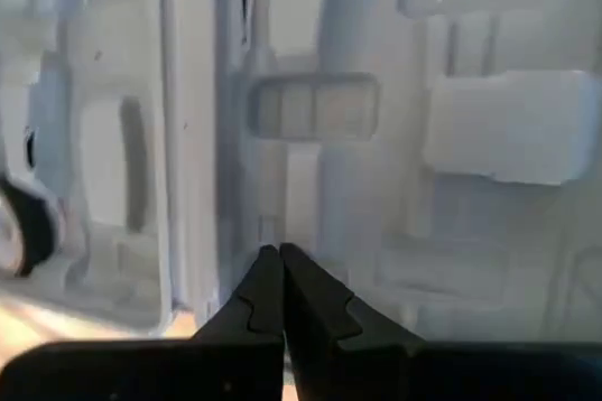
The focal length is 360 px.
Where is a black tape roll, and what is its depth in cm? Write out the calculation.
Pixel: (10, 223)
Edge pixels: (10, 184), (10, 274)
Size in pixels = 274 − 184 = 90 px
Real size ≈ 3.7 cm
Depth = focal length × real size ÷ size in pixels = 360 × 3.7 ÷ 90 = 14.8 cm
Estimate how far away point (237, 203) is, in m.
0.12
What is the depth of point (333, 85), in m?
0.10
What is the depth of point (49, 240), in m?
0.14
